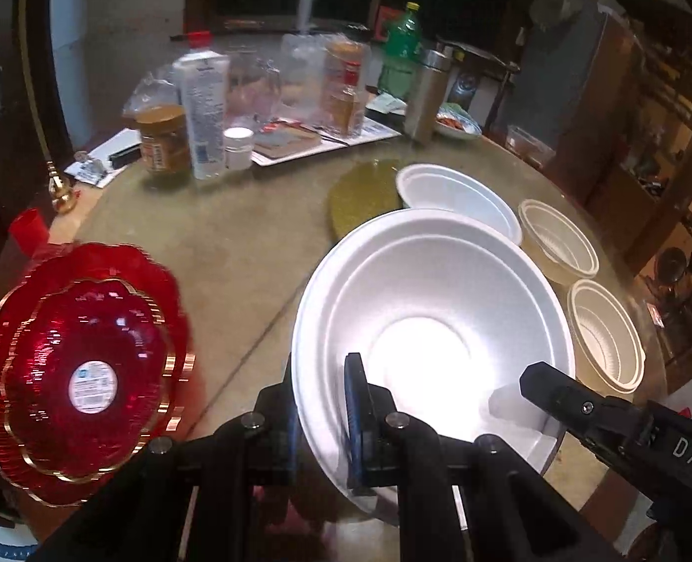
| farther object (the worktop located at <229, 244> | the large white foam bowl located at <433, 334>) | worktop |
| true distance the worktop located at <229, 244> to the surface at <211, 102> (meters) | 0.17 |
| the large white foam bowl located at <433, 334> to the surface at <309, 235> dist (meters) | 0.22 |
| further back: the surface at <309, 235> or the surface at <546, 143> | surface at <546, 143> |
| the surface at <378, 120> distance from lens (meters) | 0.58 |
